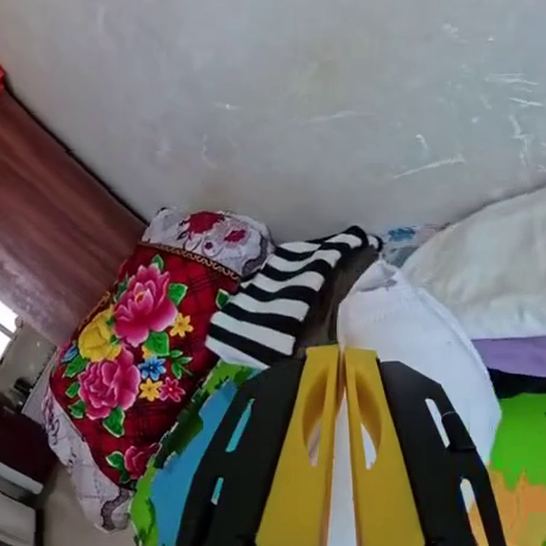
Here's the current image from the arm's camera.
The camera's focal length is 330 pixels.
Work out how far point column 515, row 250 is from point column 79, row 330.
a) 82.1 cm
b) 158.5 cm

b) 158.5 cm

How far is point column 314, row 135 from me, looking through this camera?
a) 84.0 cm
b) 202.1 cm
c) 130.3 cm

a) 84.0 cm

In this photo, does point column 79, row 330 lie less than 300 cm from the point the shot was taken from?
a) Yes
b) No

a) Yes

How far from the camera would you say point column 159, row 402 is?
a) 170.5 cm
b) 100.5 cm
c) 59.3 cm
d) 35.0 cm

b) 100.5 cm

